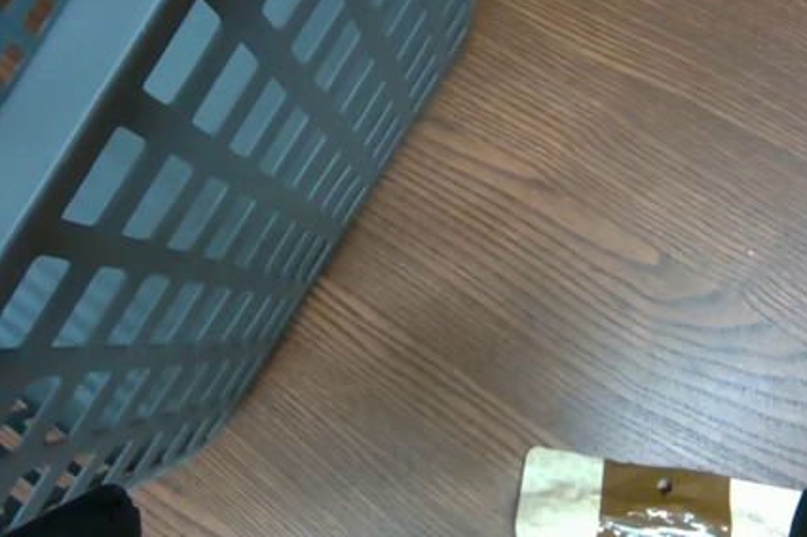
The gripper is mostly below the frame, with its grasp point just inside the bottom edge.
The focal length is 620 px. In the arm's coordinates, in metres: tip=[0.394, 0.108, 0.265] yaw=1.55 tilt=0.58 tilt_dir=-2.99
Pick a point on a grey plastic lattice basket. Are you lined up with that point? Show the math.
Grey plastic lattice basket: pixel (131, 120)
Where the gripper would land: (505, 410)
Error right in the picture ≈ -0.079 m
Error up in the picture ≈ 0.080 m
Picture right, in the arm's axes = (cos(yaw), sin(yaw)) = (cos(1.55), sin(1.55)) = (0.021, 1.000)
Picture up, in the arm's axes = (-sin(yaw), cos(yaw)) = (-1.000, 0.021)
Move = error right · picture right + error up · picture up = -0.079 · (0.021, 1.000) + 0.080 · (-1.000, 0.021) = (-0.082, -0.077) m
New position = tip + move = (0.394, 0.108) + (-0.082, -0.077) = (0.312, 0.031) m
Length of the move = √((-0.082)² + (-0.077)²) = 0.112 m
Lined up (within 0.02 m)? 0.112 ≥ 0.02, so no
